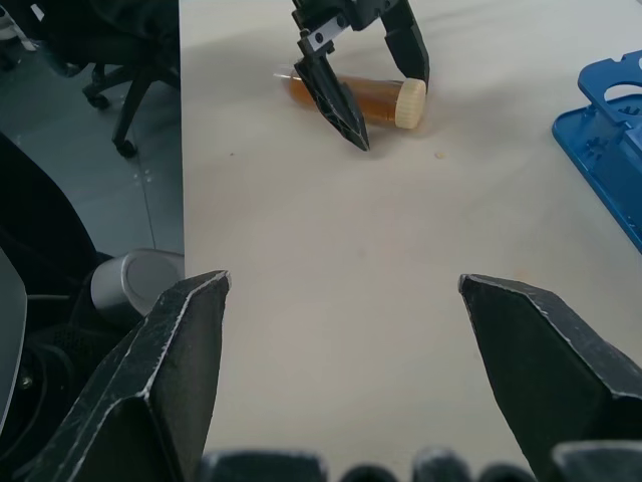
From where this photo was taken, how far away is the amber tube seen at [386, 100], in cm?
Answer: 27.0 cm
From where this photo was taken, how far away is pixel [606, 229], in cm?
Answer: 23.8 cm
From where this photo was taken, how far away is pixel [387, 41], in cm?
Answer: 28.5 cm
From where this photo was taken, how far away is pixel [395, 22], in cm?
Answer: 27.4 cm
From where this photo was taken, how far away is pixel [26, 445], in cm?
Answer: 25.6 cm
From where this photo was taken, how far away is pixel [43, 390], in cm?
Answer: 27.4 cm
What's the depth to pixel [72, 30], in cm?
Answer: 90.5 cm
